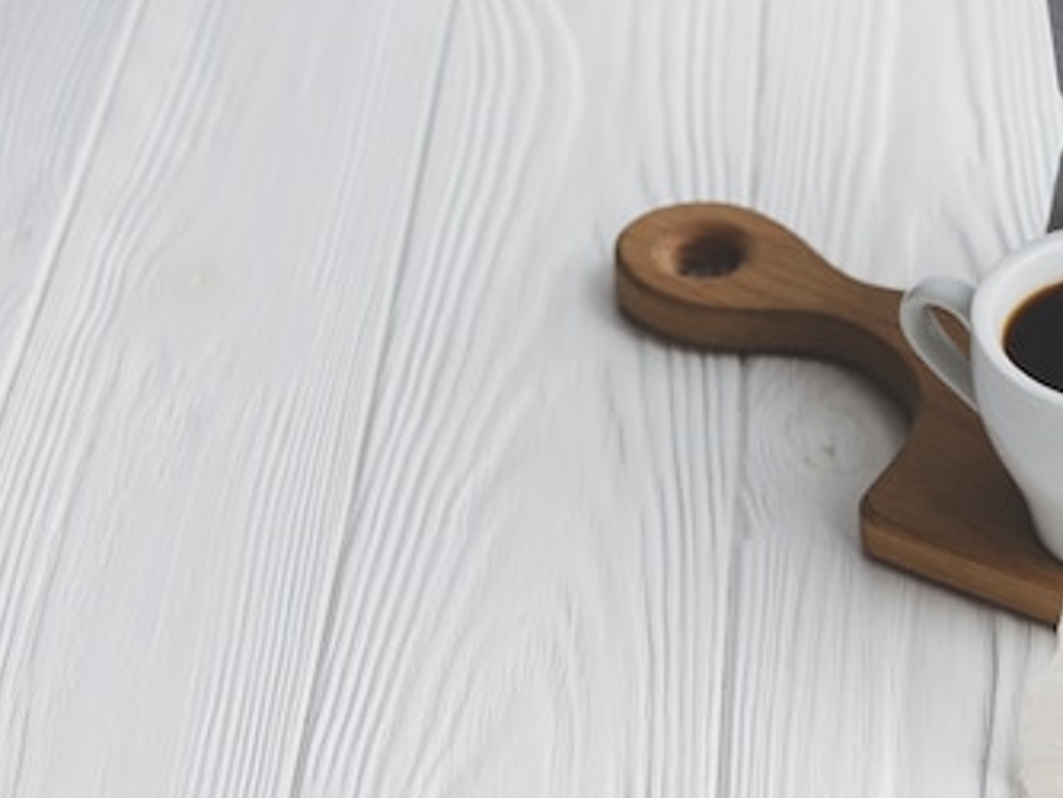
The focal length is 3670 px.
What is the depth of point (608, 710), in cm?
93.2
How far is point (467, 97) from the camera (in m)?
1.126
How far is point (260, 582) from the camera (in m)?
0.971
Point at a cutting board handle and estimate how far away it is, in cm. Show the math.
Location: (761, 295)
Edge pixels: (617, 237), (946, 391)
Size in pixels = sqrt((946 - 617)^2 + (391 - 237)^2) = 363 px
Real size ≈ 10.2 cm
Distance from the camera = focal length * real size / size in pixels = 3670 * 10.2 / 363 = 103.1 cm
